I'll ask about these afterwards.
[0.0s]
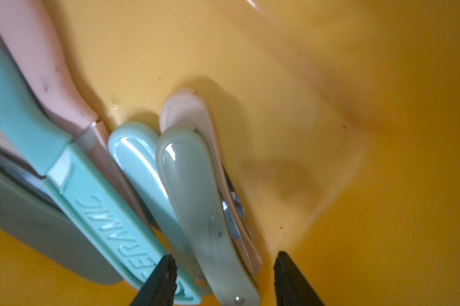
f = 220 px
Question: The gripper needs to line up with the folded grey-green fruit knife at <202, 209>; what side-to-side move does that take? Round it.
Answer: left 0.01 m

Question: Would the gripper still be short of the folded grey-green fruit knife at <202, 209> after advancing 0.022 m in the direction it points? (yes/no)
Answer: no

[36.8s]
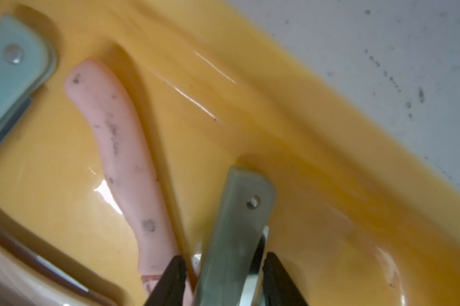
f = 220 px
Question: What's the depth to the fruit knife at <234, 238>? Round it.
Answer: 0.09 m

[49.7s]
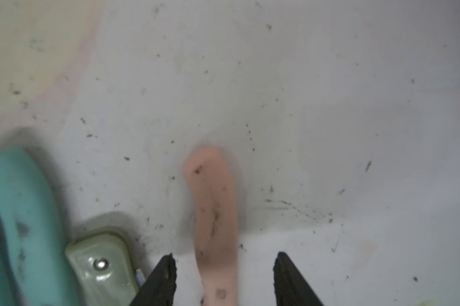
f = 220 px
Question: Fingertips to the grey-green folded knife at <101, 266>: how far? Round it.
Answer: 0.05 m

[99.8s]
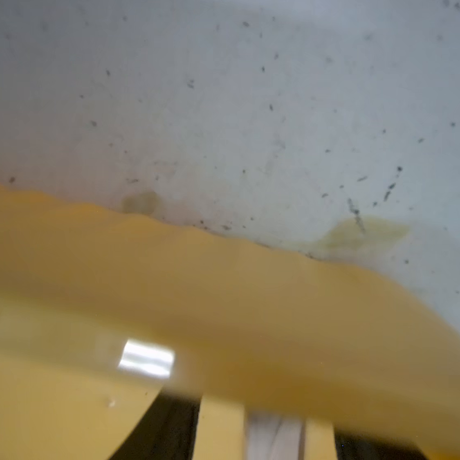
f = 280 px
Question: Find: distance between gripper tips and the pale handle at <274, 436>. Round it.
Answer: 0.03 m

